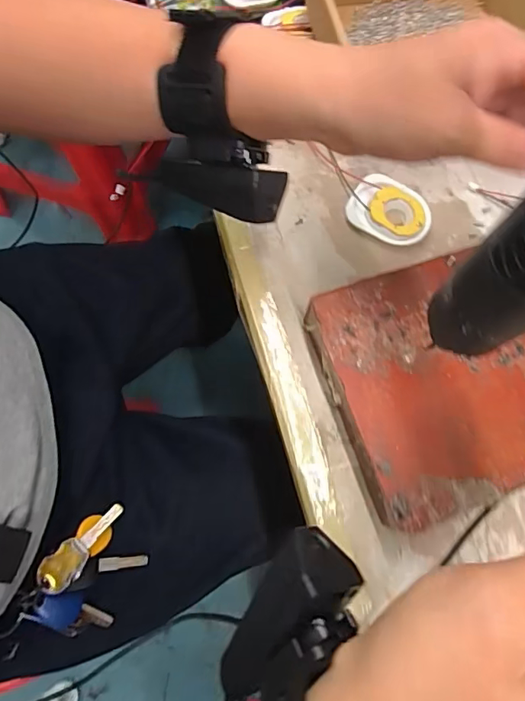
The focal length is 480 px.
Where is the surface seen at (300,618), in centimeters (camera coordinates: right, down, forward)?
(1.5, 10.1, 20.7)

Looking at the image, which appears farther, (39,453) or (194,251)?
(194,251)

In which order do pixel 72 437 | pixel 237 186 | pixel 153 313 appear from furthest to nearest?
pixel 153 313 → pixel 72 437 → pixel 237 186

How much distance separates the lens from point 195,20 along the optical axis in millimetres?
192

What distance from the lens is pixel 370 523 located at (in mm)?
281

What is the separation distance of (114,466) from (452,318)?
1.196ft

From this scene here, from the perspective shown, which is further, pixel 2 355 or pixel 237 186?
pixel 2 355

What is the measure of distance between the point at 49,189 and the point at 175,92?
0.876m

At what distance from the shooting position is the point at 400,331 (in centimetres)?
26.7

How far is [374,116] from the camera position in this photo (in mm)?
178

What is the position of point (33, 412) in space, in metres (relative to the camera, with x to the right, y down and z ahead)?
(-0.169, 0.042, 0.377)

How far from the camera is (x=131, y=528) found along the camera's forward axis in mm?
445

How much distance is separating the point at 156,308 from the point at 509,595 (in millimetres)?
469

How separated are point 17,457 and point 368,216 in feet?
0.968

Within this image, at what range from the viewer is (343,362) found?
0.869 feet

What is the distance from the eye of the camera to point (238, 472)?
48.8 centimetres

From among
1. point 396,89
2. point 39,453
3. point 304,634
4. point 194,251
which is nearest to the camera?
point 396,89

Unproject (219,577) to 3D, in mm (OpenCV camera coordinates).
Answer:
(-39, 204, 493)

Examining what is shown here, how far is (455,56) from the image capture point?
170 mm

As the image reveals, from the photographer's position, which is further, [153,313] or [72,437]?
[153,313]

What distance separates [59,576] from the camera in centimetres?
40.1

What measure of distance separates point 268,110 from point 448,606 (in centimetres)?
19.1

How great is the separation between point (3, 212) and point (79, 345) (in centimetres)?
86.8
